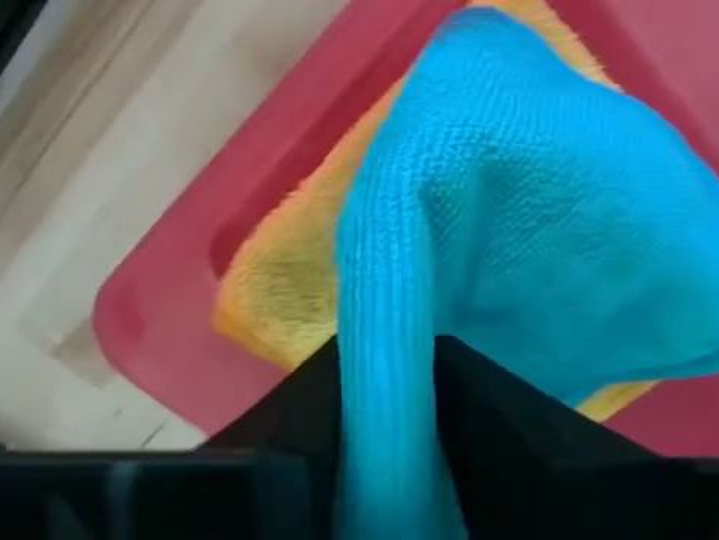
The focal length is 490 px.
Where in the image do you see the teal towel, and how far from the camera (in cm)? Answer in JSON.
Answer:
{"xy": [387, 360], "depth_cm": 8.0}

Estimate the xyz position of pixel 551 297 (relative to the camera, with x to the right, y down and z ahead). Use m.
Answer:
(0.056, 0.008, 0.141)

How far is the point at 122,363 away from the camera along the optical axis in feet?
0.656

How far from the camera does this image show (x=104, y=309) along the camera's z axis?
0.193 m

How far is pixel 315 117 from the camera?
17.4 centimetres

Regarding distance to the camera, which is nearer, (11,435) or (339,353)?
(339,353)

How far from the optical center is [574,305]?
14.5 cm

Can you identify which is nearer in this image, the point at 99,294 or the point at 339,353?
the point at 339,353

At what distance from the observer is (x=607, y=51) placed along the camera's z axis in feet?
0.559

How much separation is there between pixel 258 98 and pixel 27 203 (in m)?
0.096

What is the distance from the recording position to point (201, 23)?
164 millimetres

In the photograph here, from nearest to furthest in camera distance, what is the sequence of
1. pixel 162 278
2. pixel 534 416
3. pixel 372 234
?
pixel 534 416 → pixel 372 234 → pixel 162 278

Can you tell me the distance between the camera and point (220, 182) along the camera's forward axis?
0.180 meters

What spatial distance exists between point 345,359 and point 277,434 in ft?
0.074

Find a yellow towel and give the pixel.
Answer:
[276, 288]

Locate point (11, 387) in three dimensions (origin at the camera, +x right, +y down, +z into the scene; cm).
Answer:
(-14.7, 5.0, 20.1)

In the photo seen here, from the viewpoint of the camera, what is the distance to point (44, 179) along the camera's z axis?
0.177 meters

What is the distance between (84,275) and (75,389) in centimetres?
5.2

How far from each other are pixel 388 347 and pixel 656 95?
0.160m
